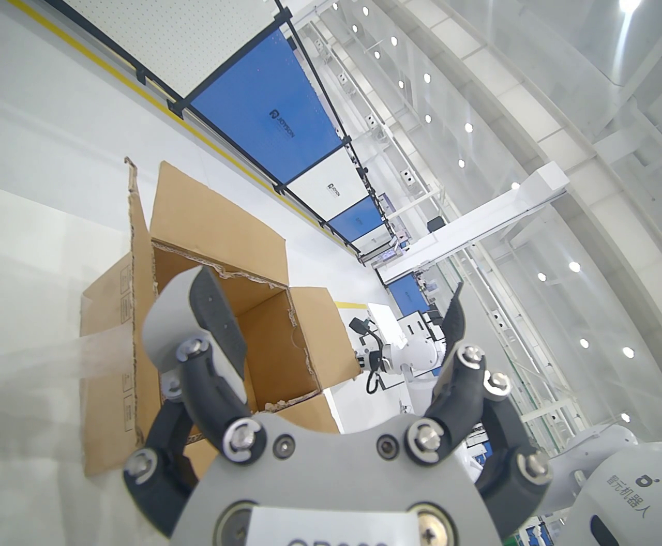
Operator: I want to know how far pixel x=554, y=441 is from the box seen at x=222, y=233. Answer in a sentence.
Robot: It's about 25.0 feet.
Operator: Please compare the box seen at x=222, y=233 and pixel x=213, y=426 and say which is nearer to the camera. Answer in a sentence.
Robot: That would be pixel x=213, y=426.
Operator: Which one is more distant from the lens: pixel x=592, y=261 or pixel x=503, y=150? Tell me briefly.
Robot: Farther: pixel x=503, y=150
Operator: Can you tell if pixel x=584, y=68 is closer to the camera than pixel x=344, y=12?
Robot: Yes.
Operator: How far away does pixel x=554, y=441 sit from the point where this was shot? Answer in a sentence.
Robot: That's 16.1 feet.
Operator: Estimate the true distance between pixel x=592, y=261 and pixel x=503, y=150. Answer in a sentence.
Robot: I get 8.9 feet.
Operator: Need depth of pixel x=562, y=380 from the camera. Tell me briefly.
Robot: 16.9 feet.
